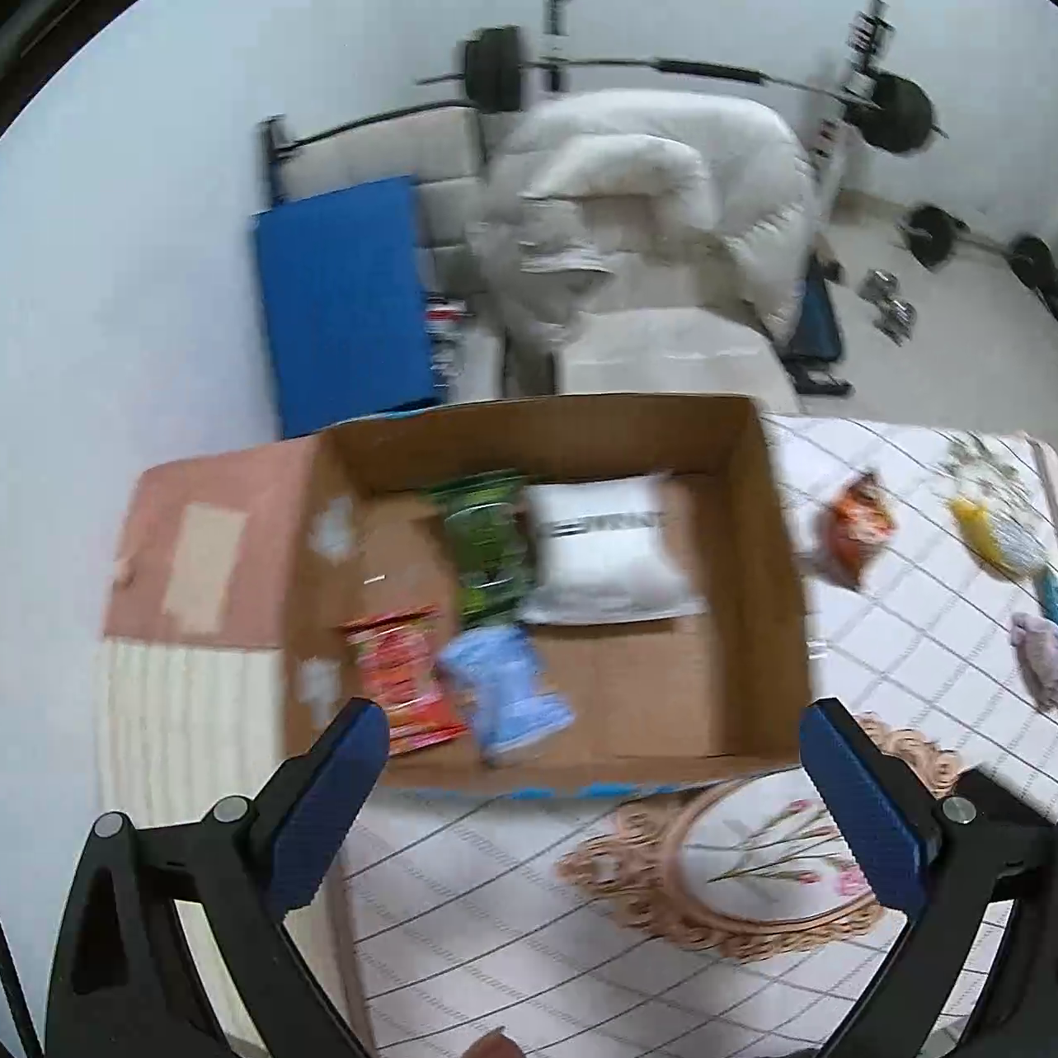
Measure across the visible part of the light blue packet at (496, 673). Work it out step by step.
Real size: about 9.3 cm
Opposite edges: (474, 628), (532, 744)
Apparent size = sqrt((532 - 474)^2 + (744 - 628)^2) = 130 px
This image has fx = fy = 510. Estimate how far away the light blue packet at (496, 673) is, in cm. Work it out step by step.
Depth = focal length * real size / apparent size = 510 * 9.3 / 130 = 36.5 cm
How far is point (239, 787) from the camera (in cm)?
35.2
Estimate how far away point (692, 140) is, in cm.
57.5
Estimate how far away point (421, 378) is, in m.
0.778
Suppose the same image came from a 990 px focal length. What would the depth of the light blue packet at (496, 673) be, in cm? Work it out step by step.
Depth = focal length * real size / apparent size = 990 * 9.3 / 130 = 70.8 cm
